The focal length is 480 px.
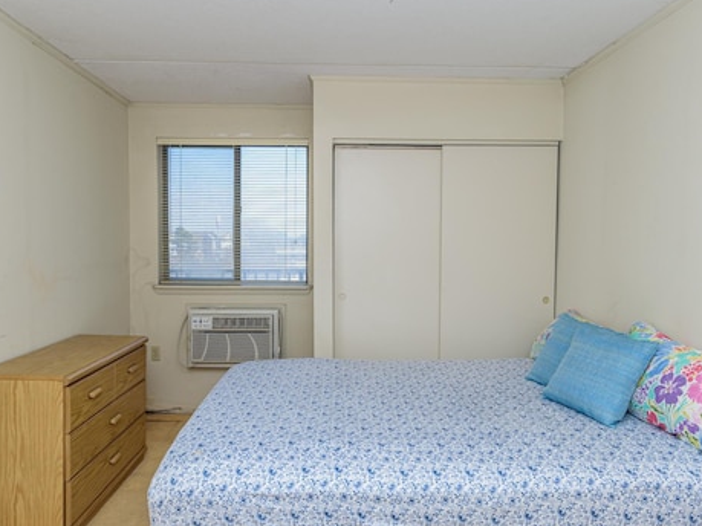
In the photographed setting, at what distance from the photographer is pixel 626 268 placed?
8.48ft

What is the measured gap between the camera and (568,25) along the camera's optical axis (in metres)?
2.43

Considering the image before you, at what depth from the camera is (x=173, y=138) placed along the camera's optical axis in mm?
3613

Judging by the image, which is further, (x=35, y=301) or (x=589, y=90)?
(x=589, y=90)

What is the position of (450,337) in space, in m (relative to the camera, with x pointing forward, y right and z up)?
(3.35, 0.67, -0.51)

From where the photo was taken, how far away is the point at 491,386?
2442 mm

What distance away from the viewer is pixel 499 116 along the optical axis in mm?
3251

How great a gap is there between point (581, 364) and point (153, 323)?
296 cm

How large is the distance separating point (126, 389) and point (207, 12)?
2008 mm

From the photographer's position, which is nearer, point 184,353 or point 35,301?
point 35,301

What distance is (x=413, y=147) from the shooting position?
10.8 ft

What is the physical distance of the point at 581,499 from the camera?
156 centimetres

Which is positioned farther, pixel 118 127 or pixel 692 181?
pixel 118 127

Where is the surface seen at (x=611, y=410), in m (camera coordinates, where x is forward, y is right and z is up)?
(1.96, 1.00, -0.58)

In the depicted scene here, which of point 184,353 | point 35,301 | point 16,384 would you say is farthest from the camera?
point 184,353

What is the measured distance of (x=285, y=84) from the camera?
3.19 metres

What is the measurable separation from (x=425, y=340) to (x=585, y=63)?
6.40ft

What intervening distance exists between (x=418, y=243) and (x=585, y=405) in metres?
1.53

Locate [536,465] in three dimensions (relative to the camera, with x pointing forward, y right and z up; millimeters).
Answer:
(1626, 598, -665)

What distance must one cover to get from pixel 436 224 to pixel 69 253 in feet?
7.74

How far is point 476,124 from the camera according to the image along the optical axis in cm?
324

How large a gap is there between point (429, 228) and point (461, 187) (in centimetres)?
34

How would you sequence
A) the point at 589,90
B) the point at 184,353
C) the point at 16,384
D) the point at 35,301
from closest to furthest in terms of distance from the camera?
the point at 16,384 → the point at 35,301 → the point at 589,90 → the point at 184,353
